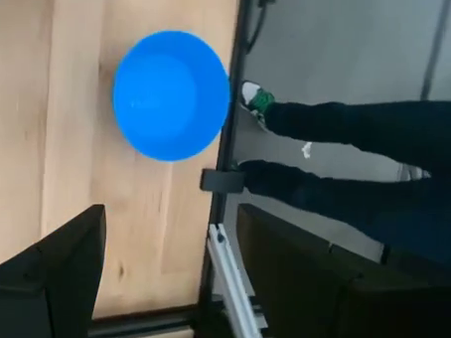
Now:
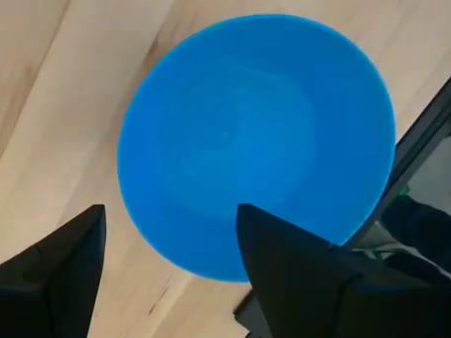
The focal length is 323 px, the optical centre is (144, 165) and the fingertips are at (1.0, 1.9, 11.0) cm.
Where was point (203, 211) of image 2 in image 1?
[163, 137]
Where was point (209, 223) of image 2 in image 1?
[170, 139]
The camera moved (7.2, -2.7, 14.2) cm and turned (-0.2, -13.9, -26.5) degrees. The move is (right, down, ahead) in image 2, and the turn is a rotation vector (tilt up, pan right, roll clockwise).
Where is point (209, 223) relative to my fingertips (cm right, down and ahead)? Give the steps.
In image 1: (170, 139)
Lens distortion: small
Corrected for the turn = (170, 139) rotated by (0.2, 13.9, 26.5) degrees = (259, 170)
Parallax in y = 170 - 223 = -53 px
Pixels from centre = 170 - 165 = 5 px
Depth = (focal length × move down - pixels from centre × move ahead) / parallax = (323 × (-2.7) - 5 × 14.2) / (-53) = (-872.1 - 71) / (-53) = -943.1 / (-53) = 17.8 cm
Right of the camera = (x - centre x) × depth / focal length = (209 - 144) × 17.8 / 323 = 3.6 cm
Down from the camera = (y - centre y) × depth / focal length = (223 - 165) × 17.8 / 323 = 3.2 cm
Offset = (right, down, depth) - fingertips = (3.6, 3.2, 17.8) - (1.0, 1.9, 11.0) = (2.6, 1.3, 6.8) cm
Is that point where the fingertips would close? no
